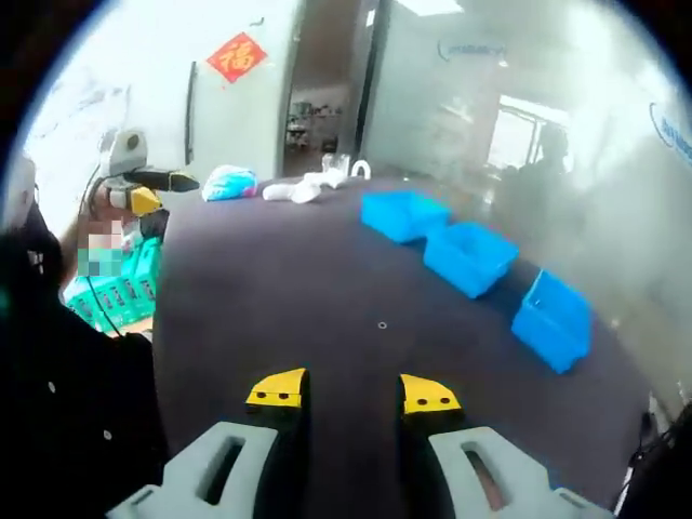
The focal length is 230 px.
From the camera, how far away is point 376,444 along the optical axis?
0.443 feet

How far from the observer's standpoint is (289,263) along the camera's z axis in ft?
1.011

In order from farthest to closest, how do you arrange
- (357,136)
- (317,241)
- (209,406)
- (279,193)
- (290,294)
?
(357,136), (279,193), (317,241), (290,294), (209,406)

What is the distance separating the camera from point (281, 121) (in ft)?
4.542

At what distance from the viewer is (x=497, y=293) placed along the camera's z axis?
323mm

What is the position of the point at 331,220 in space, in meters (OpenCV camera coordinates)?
(-0.053, -0.092, 0.449)

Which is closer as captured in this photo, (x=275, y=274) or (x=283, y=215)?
(x=275, y=274)

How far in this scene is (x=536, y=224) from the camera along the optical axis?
0.432 meters

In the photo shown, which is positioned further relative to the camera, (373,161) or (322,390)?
(373,161)

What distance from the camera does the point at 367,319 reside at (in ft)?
0.809

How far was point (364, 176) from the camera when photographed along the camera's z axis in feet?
2.662

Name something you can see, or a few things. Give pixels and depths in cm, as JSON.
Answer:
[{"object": "dark purple-grey tabletop", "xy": [270, 302], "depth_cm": 24.3}]

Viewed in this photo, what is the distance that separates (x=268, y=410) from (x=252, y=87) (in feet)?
5.948

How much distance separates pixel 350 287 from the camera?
0.288 metres

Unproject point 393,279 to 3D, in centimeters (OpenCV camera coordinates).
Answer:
(4.8, 1.9, 31.5)

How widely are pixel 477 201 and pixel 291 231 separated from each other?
49.5 cm

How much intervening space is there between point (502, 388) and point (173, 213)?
0.670m

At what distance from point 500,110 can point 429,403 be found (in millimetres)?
656
